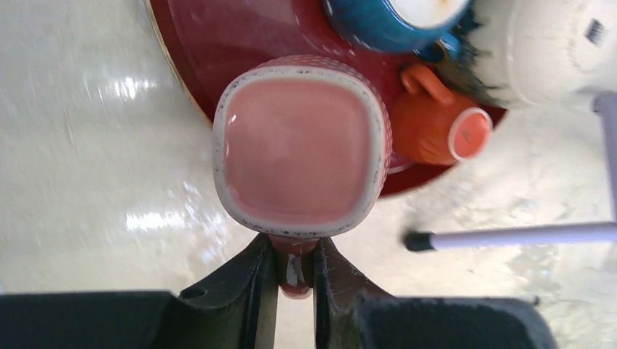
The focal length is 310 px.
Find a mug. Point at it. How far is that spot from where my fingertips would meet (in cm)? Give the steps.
Where the fingertips would meet: pixel (296, 228), depth ≈ 14.8 cm
Mug: pixel (442, 127), depth ≈ 21.3 cm
Forward = object depth - fingertip depth = 21.3 - 14.8 = 6.5 cm
Right of the fingertips ≈ 9.7 cm
Down from the fingertips ≈ -5.8 cm
Total distance = √(forward² + right² + down²) = √(6.5² + 9.7² + (-5.8)²) = 13.0 cm
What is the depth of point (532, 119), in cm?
32.0
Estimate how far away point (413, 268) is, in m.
0.326
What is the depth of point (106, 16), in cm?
16.9
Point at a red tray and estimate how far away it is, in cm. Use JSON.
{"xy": [221, 35], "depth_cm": 19.1}
